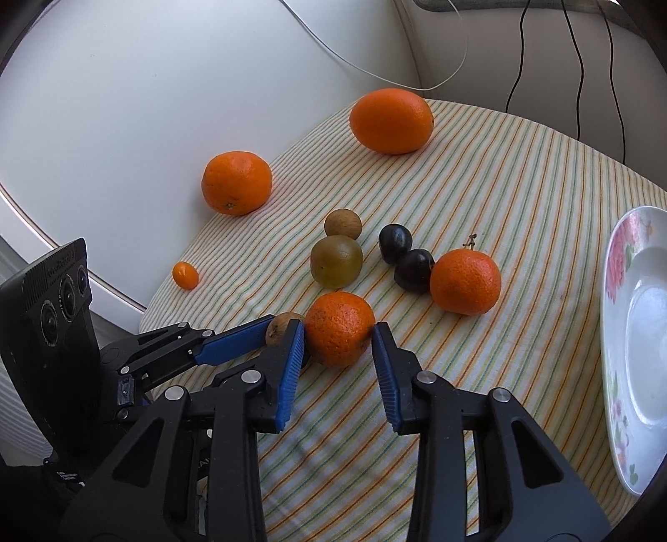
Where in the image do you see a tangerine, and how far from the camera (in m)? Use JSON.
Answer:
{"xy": [340, 327], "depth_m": 0.106}

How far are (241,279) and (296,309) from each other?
6.2cm

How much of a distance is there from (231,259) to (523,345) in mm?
222

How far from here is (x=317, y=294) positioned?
6.23 inches

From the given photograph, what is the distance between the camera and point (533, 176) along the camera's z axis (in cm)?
14.4

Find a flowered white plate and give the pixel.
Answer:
(638, 334)

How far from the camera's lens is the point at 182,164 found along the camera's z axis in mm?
226

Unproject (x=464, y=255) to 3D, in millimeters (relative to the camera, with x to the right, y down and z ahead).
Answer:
(58, -4, 106)

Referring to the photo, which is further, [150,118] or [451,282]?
[150,118]

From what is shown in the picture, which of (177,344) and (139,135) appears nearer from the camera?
(177,344)

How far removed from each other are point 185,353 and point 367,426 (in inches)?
4.25

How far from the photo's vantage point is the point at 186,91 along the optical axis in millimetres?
186

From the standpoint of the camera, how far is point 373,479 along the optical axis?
0.284 ft

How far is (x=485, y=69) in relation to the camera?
0.255m

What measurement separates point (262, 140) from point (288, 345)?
265mm

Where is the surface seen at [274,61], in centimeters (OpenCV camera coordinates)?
(-7.3, -24.0, 22.7)

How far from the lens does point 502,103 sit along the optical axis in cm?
28.0

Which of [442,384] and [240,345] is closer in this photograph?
[442,384]

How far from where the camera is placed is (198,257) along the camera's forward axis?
240 mm
